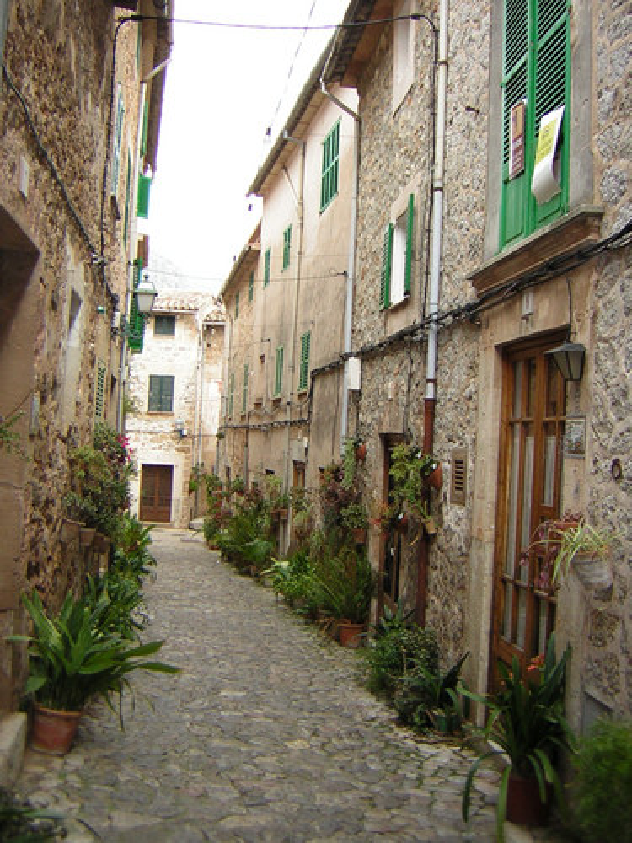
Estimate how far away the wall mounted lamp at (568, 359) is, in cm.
442.2
